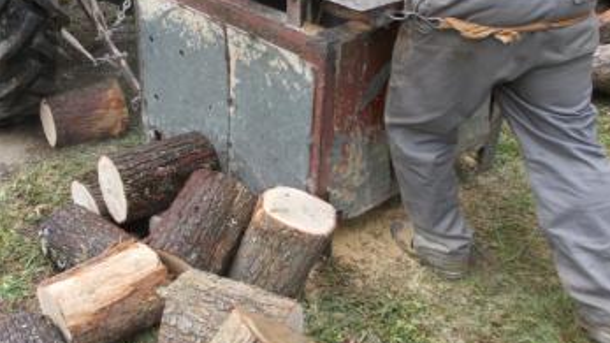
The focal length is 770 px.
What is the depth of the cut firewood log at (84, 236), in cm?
264.6
